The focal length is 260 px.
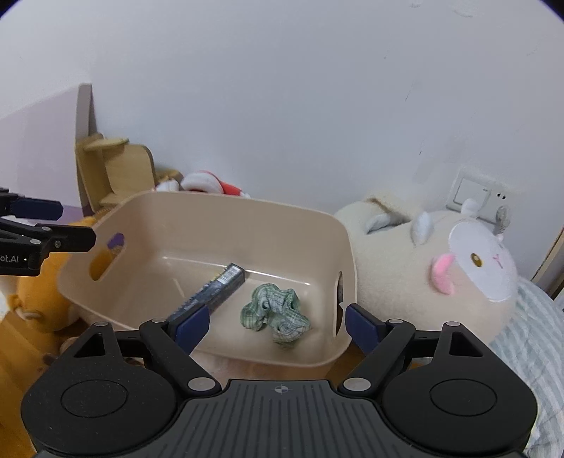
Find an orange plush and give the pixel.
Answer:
(39,299)

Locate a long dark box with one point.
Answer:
[215, 292]

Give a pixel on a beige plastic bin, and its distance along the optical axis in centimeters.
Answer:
(226, 211), 33.5 centimeters

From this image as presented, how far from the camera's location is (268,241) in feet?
1.14

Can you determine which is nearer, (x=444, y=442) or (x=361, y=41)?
(x=444, y=442)

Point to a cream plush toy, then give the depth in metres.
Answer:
[441,268], 0.207 metres

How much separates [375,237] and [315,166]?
0.21m

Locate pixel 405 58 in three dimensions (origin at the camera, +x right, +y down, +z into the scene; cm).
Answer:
(19.2, -29.5, 29.8)

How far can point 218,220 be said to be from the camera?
344 mm

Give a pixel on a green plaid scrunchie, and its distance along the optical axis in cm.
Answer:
(275, 314), 27.6 cm

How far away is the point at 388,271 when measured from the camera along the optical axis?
25.7 centimetres

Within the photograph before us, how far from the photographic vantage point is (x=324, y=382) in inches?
2.32

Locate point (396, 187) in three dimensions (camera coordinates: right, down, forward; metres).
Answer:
(0.208, -0.109, 0.440)

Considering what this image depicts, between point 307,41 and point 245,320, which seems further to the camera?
point 307,41

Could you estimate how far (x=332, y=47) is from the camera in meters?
0.32

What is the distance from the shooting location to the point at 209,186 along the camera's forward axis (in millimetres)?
471

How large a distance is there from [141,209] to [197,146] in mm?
199

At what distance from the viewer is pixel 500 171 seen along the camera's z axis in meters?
0.36

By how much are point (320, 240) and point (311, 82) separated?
25.8 centimetres

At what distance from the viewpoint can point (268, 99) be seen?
0.39 meters

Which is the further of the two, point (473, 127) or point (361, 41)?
point (473, 127)

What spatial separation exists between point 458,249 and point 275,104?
352mm
